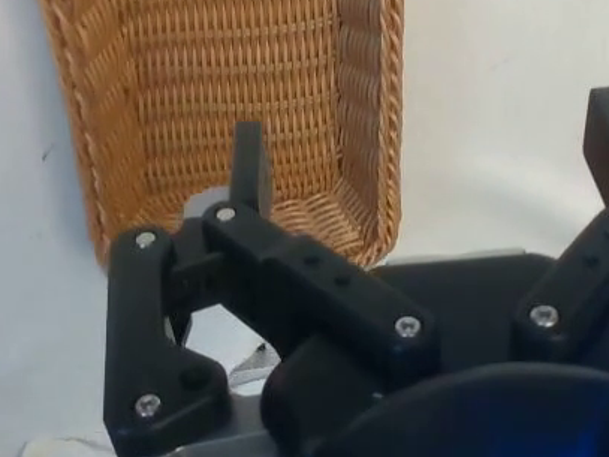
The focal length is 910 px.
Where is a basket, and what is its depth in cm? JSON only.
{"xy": [223, 48], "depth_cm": 54.2}
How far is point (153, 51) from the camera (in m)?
0.538
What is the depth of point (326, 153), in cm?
59.9
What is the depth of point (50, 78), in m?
0.558
